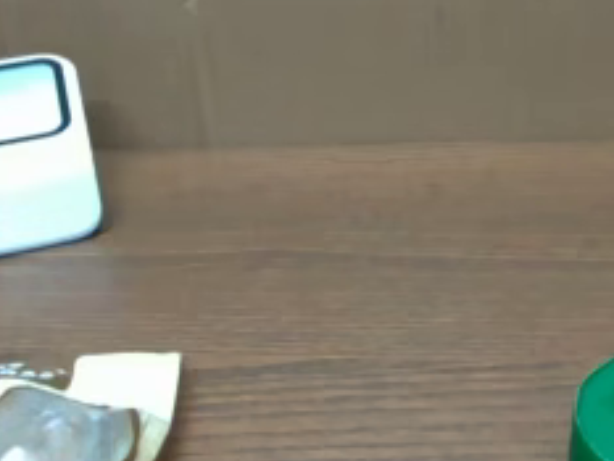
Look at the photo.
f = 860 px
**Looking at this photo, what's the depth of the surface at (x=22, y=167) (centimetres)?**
51.1

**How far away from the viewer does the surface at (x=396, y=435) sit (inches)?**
14.5

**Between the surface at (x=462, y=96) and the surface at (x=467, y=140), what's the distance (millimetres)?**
35

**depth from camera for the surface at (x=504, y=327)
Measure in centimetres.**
42.9

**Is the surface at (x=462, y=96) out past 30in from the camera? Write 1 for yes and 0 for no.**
0

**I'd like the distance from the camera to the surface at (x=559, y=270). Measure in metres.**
0.470

